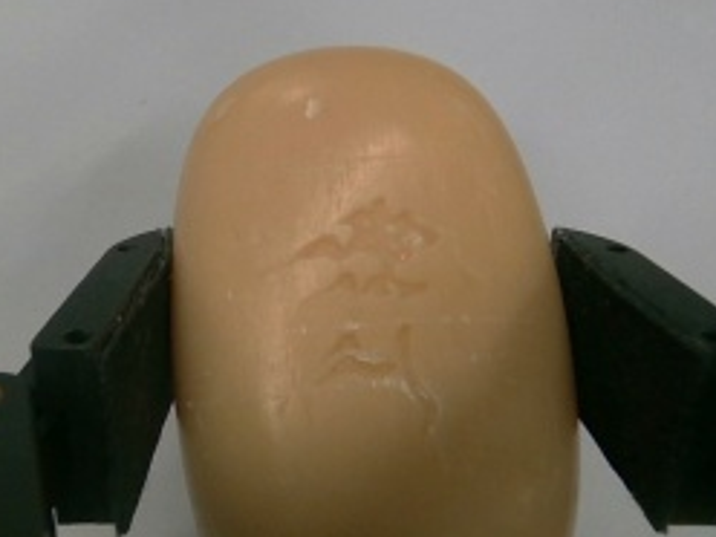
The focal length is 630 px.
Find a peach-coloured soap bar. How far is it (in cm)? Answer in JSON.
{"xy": [376, 379], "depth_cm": 7.6}
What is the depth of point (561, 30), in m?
0.178
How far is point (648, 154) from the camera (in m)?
0.165
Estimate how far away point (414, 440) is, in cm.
7.4
